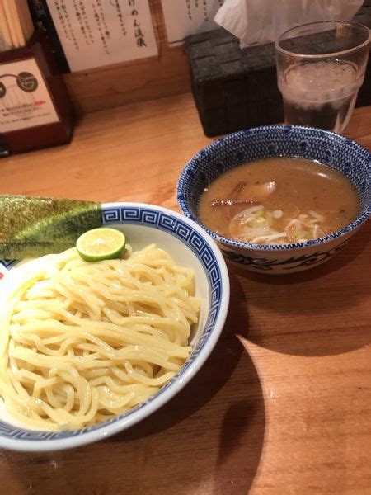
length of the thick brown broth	13.5 cm
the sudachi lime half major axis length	3.9 cm
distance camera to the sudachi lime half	51.7 cm
